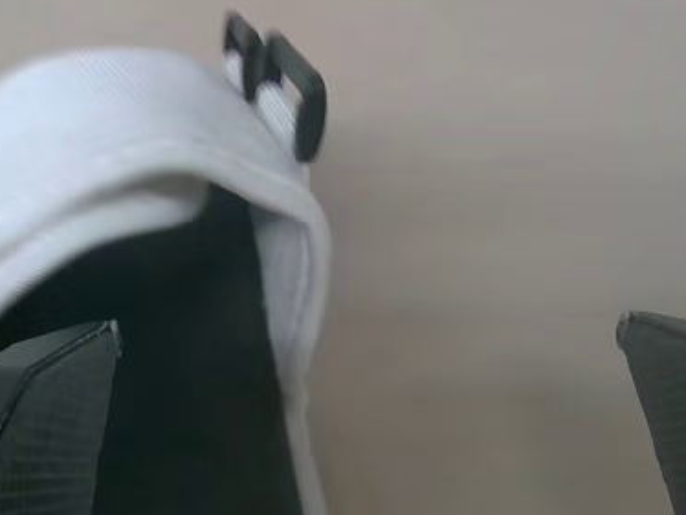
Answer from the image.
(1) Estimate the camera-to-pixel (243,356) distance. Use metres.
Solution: Approx. 0.140 m.
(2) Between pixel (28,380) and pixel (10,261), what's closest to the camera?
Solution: Pixel (28,380).
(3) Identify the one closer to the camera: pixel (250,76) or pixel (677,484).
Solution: Pixel (677,484).
